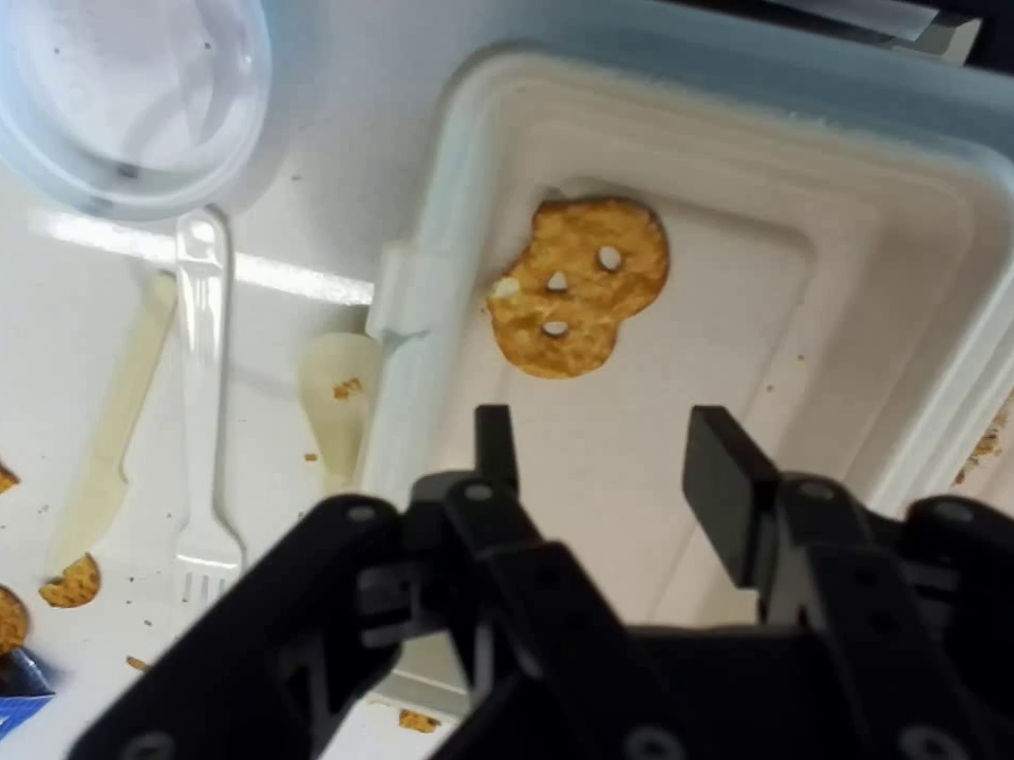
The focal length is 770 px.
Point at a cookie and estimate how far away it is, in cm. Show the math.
Pixel: (586, 291)
Edge pixels: (526, 374), (629, 199)
Span in the image = √((629 - 526)² + (374 - 199)²) = 203 px
Physical span ≈ 6.2 cm
Distance from the camera = focal length · physical span / span in the image = 770 · 6.2 / 203 = 23.5 cm
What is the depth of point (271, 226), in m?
0.241
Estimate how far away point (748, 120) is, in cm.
18.2
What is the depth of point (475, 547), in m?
0.109
